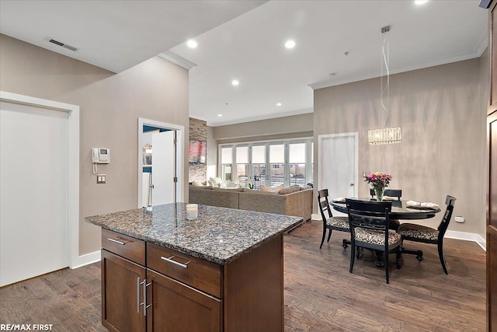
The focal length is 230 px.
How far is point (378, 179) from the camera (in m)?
3.064
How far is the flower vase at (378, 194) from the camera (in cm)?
315.2
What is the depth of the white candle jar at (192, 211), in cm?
173.2
